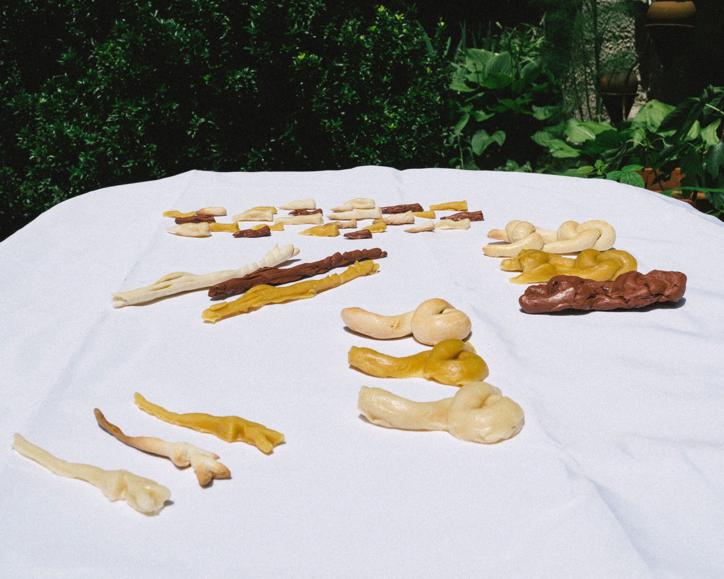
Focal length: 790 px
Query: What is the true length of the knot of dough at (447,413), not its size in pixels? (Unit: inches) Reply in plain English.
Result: It's about 6.6 inches long.
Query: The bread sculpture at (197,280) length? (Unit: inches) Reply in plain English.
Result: 10.4 inches or so.
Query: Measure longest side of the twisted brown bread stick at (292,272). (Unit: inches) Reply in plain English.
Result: It measures roughly 10.3 inches.
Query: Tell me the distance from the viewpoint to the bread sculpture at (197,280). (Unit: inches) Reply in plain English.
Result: 42.8 inches.
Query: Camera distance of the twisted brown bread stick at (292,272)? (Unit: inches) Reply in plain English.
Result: Maybe 44.4 inches.
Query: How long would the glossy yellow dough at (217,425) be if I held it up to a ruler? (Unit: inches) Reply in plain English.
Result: 6.1 inches, roughly.
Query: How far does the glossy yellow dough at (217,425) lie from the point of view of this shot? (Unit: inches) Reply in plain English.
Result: It's 31.2 inches away.
